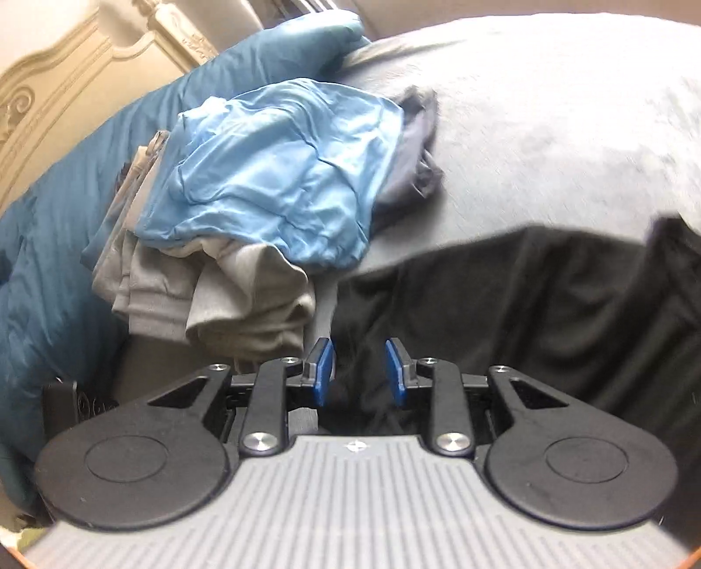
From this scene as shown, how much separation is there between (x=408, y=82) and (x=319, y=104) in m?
0.174

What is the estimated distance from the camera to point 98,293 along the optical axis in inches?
11.85

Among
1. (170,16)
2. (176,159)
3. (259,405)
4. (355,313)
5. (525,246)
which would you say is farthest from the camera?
(170,16)

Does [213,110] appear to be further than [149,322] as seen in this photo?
Yes

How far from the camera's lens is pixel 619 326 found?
0.148 metres

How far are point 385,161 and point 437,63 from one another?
0.803ft

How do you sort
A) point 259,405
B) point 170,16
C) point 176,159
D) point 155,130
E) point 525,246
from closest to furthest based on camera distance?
1. point 259,405
2. point 525,246
3. point 176,159
4. point 155,130
5. point 170,16

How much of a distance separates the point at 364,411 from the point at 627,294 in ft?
0.657

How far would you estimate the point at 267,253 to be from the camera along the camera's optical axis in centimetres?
26.6

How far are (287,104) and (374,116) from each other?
10.4 cm

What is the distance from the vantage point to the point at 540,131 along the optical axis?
266 millimetres

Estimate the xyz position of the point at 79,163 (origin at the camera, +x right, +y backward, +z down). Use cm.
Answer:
(-57.4, -48.7, -21.0)

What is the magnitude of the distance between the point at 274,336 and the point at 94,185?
0.497m

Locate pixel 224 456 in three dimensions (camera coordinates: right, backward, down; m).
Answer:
(-0.023, -0.048, 0.035)

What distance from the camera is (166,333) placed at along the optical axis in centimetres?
28.4

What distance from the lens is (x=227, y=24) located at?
0.972m

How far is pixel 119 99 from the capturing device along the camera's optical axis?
774mm

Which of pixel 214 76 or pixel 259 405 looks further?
pixel 214 76

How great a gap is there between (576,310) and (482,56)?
0.403 m

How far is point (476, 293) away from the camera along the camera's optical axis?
0.695ft

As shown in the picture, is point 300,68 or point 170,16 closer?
point 300,68

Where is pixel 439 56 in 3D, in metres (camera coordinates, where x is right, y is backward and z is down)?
(0.147, -0.440, -0.336)

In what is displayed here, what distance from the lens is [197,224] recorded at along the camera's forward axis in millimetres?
292
